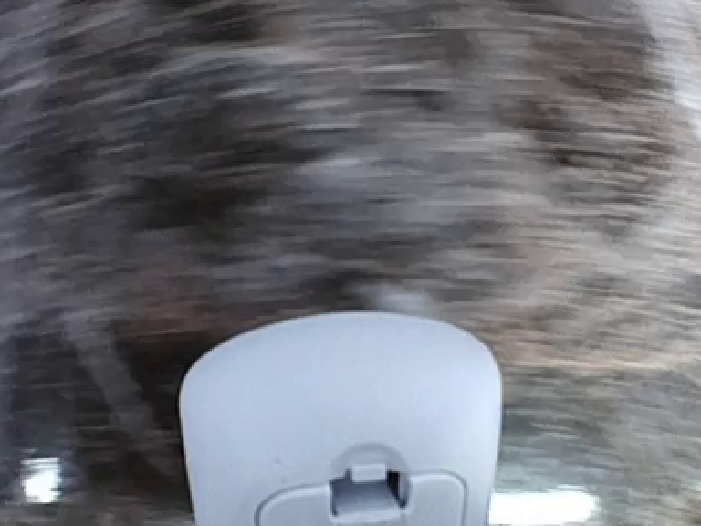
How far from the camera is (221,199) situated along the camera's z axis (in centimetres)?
10.6

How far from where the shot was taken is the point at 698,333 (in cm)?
13.7

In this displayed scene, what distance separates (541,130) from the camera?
118mm

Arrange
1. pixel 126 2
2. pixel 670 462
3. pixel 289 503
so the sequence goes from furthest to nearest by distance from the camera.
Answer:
1. pixel 670 462
2. pixel 126 2
3. pixel 289 503

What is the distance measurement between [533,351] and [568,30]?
6.6 cm

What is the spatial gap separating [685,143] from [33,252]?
0.137 m

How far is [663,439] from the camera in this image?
0.139 meters

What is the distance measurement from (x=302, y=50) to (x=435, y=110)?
2.7 centimetres

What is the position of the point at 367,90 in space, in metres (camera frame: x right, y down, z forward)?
(0.003, -0.031, 0.109)

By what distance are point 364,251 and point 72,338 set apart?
0.181 feet

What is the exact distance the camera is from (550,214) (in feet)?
0.398

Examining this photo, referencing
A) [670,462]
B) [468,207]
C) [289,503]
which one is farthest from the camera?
[670,462]

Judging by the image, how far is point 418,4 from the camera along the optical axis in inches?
4.28

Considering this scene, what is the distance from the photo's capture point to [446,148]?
0.114 m

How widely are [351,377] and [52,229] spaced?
0.194 feet

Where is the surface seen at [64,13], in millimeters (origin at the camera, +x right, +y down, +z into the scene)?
(-49, -43, 94)

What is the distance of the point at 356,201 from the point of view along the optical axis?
112mm

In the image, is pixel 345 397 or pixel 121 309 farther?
pixel 121 309

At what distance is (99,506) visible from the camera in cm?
10.9

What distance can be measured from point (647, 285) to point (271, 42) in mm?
95

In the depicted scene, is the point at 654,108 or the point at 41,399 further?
the point at 654,108

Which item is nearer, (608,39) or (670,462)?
(608,39)

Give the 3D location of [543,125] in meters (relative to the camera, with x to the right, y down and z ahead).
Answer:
(0.038, -0.027, 0.118)
